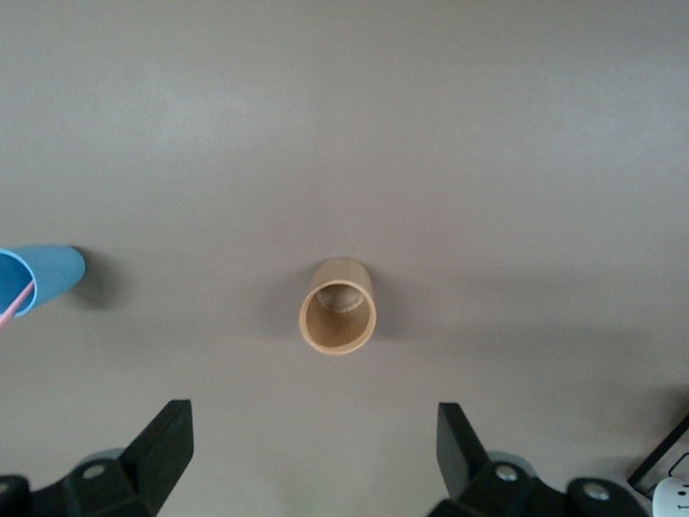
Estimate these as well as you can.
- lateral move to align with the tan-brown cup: right: 0.3 cm
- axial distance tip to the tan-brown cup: 38.1 cm
